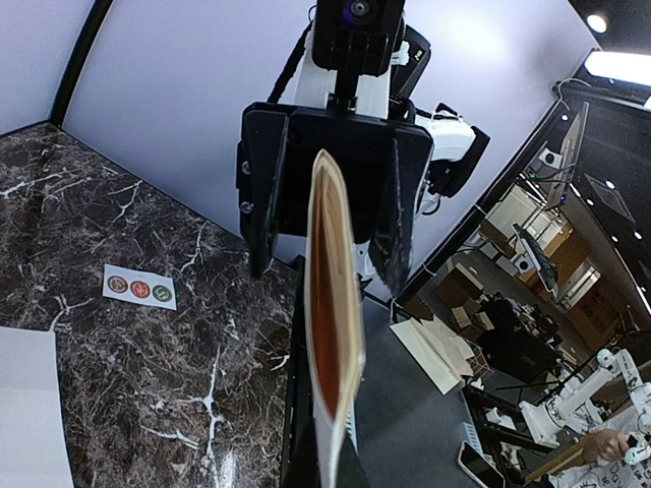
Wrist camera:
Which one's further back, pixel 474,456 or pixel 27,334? pixel 474,456
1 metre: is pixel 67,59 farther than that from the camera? no
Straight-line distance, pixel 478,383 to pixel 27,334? 0.959 metres
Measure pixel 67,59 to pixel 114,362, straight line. 0.703 metres
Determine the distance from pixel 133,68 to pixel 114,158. 0.223 metres
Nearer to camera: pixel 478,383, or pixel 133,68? pixel 133,68
